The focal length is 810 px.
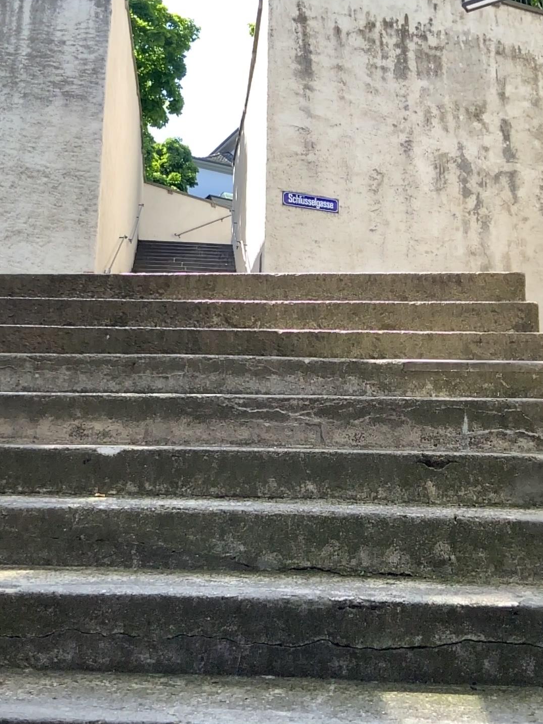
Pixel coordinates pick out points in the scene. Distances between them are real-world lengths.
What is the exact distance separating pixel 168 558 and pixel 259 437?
2.15 feet

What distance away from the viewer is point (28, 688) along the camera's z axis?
62.4 inches

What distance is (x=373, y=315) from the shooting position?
352 centimetres

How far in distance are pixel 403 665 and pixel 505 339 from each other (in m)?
1.89

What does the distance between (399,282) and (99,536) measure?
225 cm

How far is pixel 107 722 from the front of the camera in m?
1.41

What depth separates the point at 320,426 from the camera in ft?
8.63

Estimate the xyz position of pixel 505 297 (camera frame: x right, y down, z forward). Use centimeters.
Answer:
(105, -29, 364)

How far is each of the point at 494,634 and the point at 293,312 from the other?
2.09 metres

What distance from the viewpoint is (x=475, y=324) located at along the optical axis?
11.3ft

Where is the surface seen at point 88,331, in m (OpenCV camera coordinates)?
(-0.77, -0.13, 3.42)

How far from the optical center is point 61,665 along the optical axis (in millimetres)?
1721

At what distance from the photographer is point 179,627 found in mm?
1729

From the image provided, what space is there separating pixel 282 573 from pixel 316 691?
1.17 feet

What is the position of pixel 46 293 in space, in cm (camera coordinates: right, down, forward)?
(-108, -33, 390)

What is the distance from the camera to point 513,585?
1833mm

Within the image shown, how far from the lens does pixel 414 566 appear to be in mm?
1942
